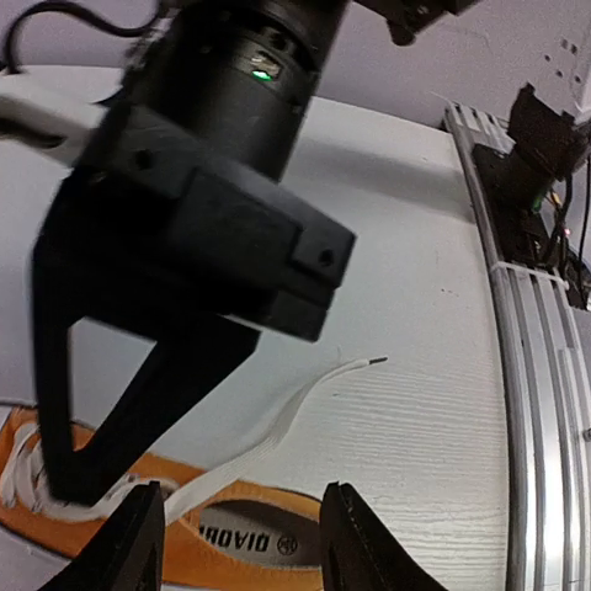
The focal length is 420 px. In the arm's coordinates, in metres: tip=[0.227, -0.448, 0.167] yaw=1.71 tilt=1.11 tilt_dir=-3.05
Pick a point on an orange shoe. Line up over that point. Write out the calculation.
Orange shoe: pixel (251, 538)
Spot straight below the gripper: (225, 538)
Error right in the picture ~ 0.014 m
Error up in the picture ~ 0.000 m
Picture right, in the arm's axes = (cos(yaw), sin(yaw)) = (cos(1.71), sin(1.71)) = (-0.139, 0.990)
Picture up, in the arm's axes = (-sin(yaw), cos(yaw)) = (-0.990, -0.139)
Move = error right * picture right + error up * picture up = 0.014 * (-0.139, 0.990) + 0.000 * (-0.990, -0.139) = (-0.002, 0.014) m
Goal = tip + move = (0.227, -0.448) + (-0.002, 0.014) = (0.225, -0.434) m
Length of the move = sqrt((-0.002)**2 + 0.014**2) = 0.014 m
Lined up already (within 0.02 m)? 0.014 < 0.02, so yes
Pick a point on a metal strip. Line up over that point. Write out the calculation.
Metal strip: pixel (558, 544)
Spot straight below the gripper: (225, 538)
Error right in the picture ~ 0.240 m
Error up in the picture ~ -0.038 m
Picture right, in the arm's axes = (cos(yaw), sin(yaw)) = (cos(1.71), sin(1.71)) = (-0.139, 0.990)
Picture up, in the arm's axes = (-sin(yaw), cos(yaw)) = (-0.990, -0.139)
Move = error right * picture right + error up * picture up = 0.240 * (-0.139, 0.990) + (-0.038) * (-0.990, -0.139) = (0.004, 0.243) m
Goal = tip + move = (0.227, -0.448) + (0.004, 0.243) = (0.231, -0.205) m
Length of the move = sqrt(0.004**2 + 0.243**2) = 0.243 m
Lined up already (within 0.02 m)? 0.243 >= 0.02, so no
